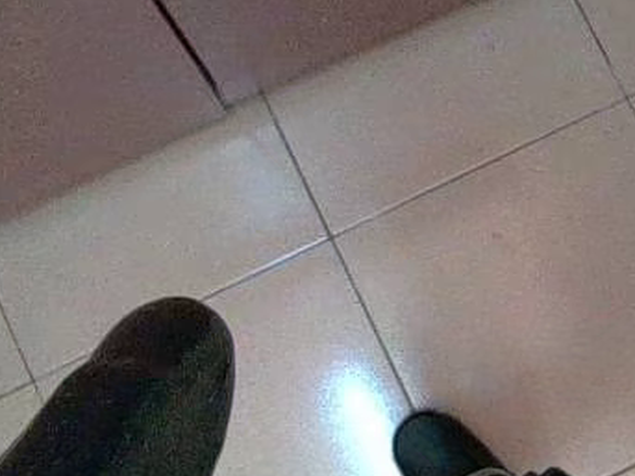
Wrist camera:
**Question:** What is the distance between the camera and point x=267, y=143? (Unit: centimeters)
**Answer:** Roughly 69.1 centimeters

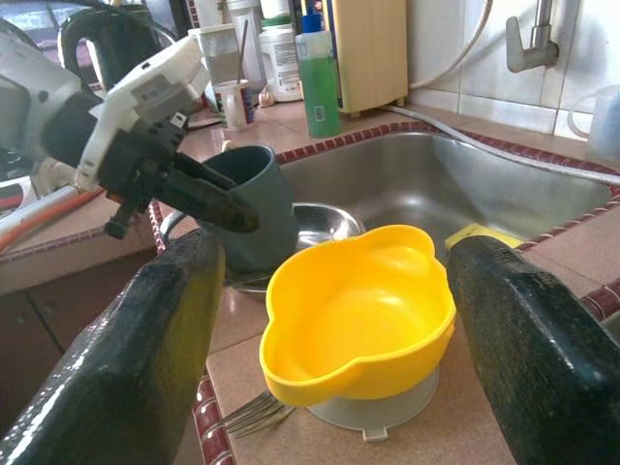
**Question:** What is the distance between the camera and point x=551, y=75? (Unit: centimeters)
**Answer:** Roughly 55.0 centimeters

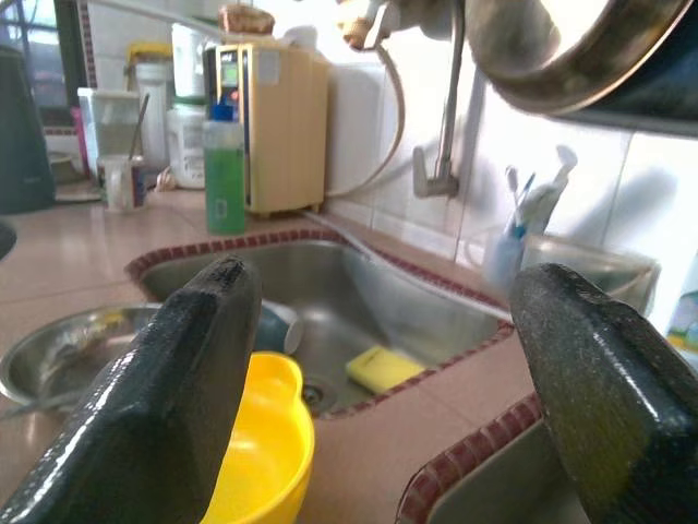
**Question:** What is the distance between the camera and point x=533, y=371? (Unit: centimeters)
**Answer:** Roughly 9.0 centimeters

